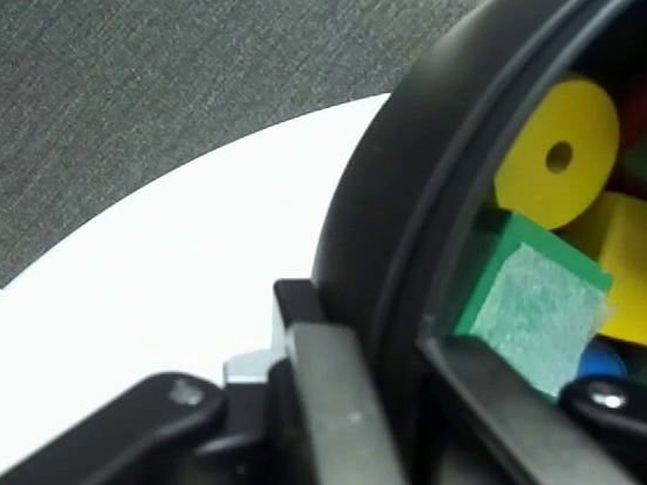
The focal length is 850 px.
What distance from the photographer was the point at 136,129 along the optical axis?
126.8cm

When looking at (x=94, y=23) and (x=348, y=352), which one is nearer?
(x=348, y=352)

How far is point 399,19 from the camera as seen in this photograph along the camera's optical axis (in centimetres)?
133.1

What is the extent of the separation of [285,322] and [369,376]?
28 mm

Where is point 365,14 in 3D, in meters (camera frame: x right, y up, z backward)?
(0.061, 0.347, -1.316)

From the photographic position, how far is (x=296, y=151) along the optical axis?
0.512 m

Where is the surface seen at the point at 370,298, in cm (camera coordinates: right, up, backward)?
(0.7, -0.9, -13.7)

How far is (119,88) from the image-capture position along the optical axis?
124.3 cm

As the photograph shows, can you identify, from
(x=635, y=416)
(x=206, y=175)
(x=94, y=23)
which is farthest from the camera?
(x=94, y=23)

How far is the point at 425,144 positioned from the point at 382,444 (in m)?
0.056

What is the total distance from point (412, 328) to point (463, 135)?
0.100 ft

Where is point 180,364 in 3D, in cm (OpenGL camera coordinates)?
(-9.0, -7.7, -53.0)

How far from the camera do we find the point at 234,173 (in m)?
0.505

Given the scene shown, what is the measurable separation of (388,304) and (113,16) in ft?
3.842

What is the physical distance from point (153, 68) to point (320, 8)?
0.879ft

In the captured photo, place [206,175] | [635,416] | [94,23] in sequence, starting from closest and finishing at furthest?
[635,416] < [206,175] < [94,23]

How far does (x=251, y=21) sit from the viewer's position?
4.169ft

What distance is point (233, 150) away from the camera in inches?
19.70

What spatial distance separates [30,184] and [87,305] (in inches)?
31.90

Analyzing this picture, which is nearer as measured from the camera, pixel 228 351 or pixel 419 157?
pixel 419 157

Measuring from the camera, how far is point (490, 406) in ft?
0.385

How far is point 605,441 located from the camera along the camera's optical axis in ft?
0.415
